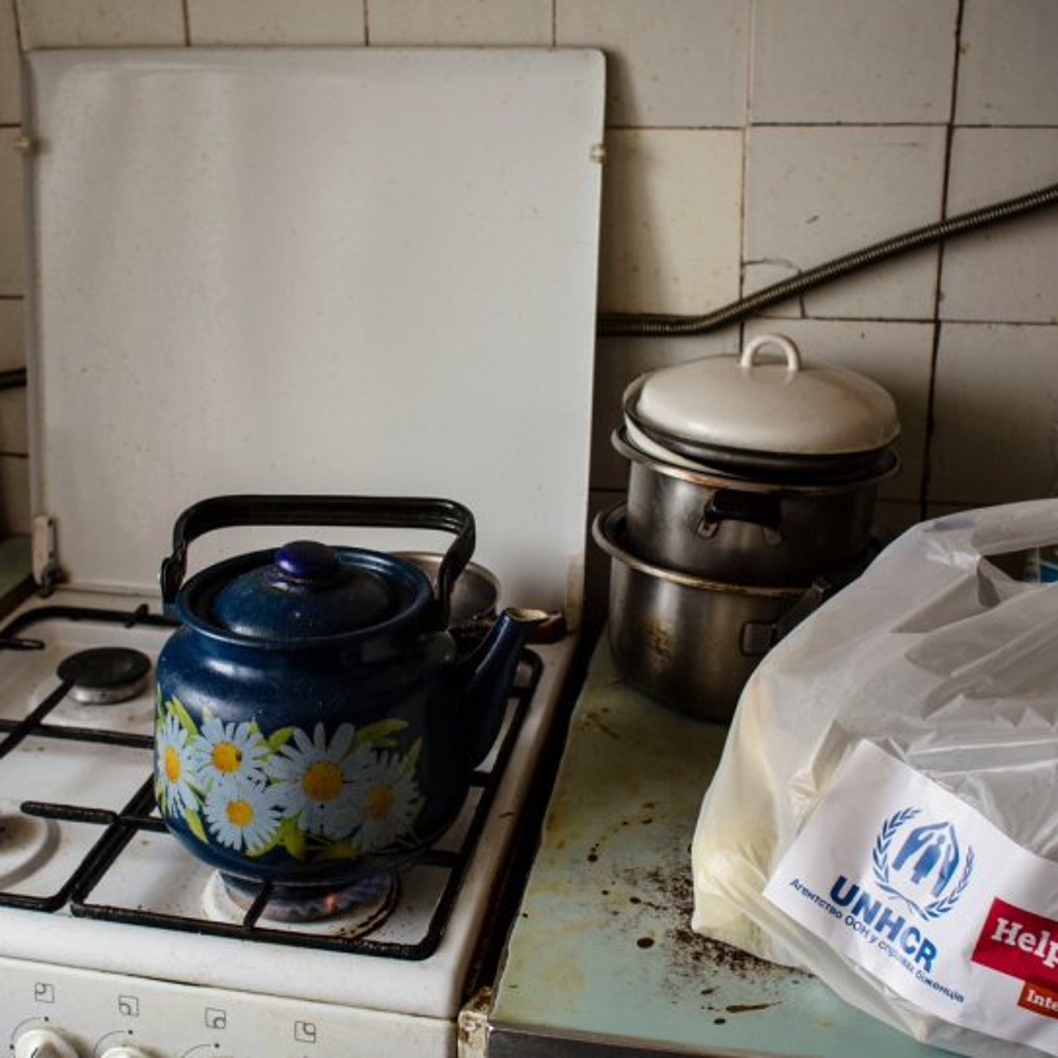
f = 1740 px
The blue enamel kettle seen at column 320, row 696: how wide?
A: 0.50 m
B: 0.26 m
B: 0.26 m

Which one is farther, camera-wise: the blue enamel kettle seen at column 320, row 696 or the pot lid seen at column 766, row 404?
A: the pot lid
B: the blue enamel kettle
A: the pot lid

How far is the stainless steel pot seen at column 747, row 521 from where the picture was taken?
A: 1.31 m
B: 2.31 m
A: 1.31 m

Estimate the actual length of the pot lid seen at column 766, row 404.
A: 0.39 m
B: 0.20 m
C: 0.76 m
B: 0.20 m

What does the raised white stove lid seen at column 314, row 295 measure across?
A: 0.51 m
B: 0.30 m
A: 0.51 m

